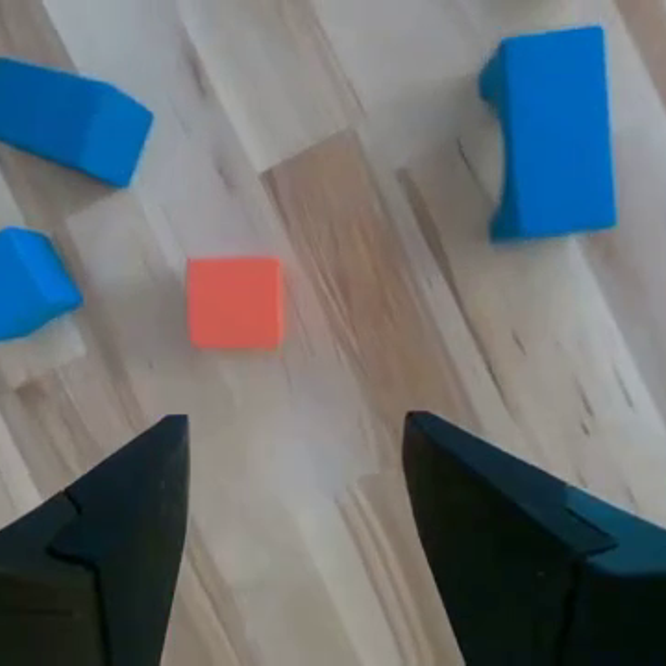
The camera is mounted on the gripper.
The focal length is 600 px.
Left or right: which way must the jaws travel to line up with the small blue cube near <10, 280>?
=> left
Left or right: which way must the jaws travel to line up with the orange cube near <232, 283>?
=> left
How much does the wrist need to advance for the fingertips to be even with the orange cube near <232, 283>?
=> 9.2 centimeters
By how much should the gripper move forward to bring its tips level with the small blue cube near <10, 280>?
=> 10.1 centimeters
